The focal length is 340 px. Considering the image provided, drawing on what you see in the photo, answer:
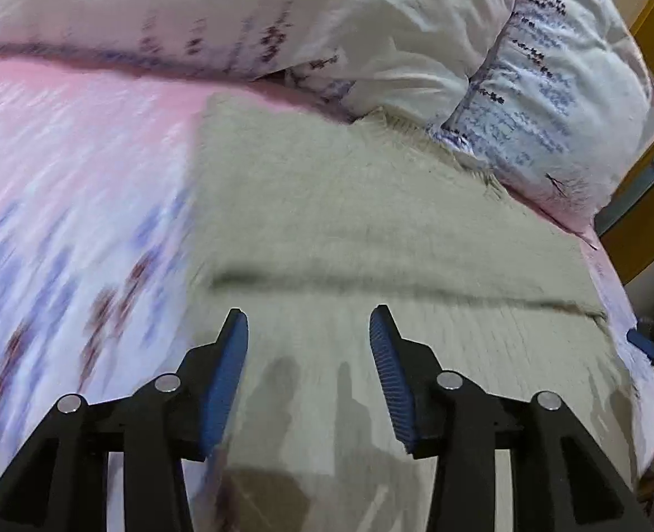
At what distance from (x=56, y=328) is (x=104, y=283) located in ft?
0.105

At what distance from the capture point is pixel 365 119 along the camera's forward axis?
30.3cm

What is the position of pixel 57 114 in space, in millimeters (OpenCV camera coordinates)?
(-184, -98, 165)

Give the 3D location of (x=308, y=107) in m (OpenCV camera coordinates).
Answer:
(-0.016, -0.144, 0.292)

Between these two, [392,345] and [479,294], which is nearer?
[392,345]

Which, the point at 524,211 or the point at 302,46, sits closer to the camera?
the point at 302,46

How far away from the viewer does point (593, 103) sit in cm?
33.1

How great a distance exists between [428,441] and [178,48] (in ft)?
0.965

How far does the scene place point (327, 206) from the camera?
0.223m

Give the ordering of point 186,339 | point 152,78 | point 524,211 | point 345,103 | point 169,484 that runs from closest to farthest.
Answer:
point 169,484 < point 186,339 < point 152,78 < point 345,103 < point 524,211

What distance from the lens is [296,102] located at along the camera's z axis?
11.31 inches

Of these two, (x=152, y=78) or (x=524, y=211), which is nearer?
(x=152, y=78)

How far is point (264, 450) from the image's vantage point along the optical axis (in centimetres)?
12.2

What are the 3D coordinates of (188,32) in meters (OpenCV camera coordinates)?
(-0.106, -0.178, 0.205)

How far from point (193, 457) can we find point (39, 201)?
158mm

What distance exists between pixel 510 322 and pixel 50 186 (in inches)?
13.04

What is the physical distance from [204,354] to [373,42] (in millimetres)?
269

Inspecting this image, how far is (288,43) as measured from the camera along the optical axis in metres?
0.237

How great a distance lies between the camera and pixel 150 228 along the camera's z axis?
6.34 inches

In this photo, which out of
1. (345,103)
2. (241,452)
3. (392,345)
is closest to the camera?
(392,345)

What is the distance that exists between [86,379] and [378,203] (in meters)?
0.217

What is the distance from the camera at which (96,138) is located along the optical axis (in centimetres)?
17.2

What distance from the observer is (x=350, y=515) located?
120mm
